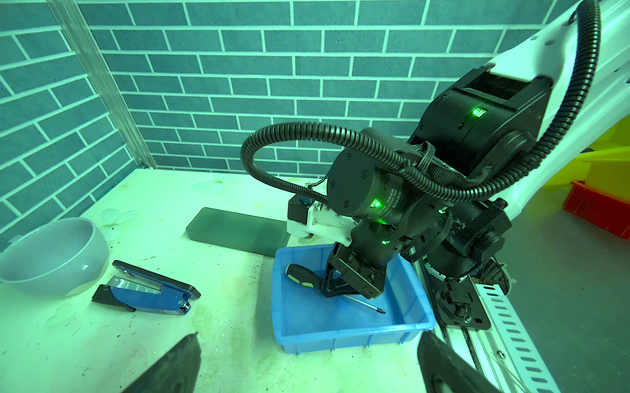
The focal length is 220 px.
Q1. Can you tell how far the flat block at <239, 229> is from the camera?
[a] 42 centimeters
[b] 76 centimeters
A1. a

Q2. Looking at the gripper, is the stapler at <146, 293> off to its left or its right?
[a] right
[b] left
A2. b

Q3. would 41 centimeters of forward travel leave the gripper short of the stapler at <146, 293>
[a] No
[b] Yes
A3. a

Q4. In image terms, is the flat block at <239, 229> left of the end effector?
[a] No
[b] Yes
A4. b

